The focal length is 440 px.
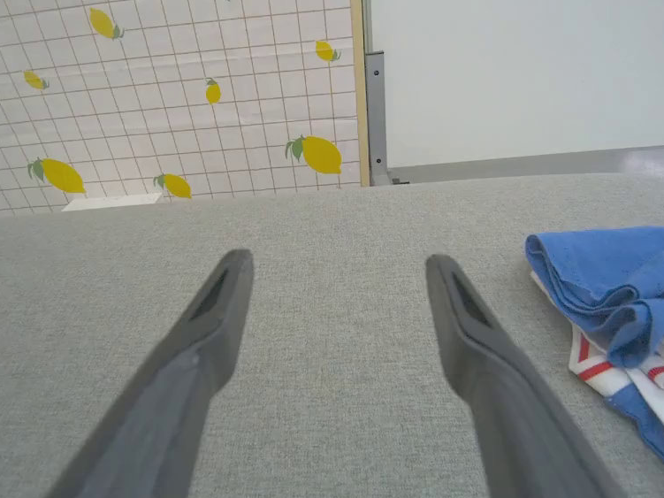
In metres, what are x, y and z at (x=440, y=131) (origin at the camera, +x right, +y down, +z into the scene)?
(0.272, -0.293, 1.078)

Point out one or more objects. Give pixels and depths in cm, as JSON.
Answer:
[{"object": "white panel", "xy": [597, 23], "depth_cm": 94.6}]

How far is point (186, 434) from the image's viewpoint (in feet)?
0.226

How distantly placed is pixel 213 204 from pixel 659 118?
117.6cm

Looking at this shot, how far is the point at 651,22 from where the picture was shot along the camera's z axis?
94.7 cm

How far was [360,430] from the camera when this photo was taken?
0.209m

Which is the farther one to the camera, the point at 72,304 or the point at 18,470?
the point at 72,304

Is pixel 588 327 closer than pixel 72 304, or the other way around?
pixel 588 327

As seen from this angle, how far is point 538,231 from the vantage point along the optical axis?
1.135ft

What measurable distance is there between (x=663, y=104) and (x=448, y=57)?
56.4 centimetres

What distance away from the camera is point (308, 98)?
2.825 ft

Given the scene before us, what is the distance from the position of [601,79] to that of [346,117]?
25.23 inches

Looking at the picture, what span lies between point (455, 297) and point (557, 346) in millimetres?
187

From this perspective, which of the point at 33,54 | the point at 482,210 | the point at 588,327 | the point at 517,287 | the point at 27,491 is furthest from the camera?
the point at 33,54

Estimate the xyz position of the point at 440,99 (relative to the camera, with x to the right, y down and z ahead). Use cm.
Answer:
(26.2, -35.9, 103.4)

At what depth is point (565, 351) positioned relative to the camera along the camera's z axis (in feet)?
0.794

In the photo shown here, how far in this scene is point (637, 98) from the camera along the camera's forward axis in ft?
3.434

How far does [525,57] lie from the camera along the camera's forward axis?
985 millimetres
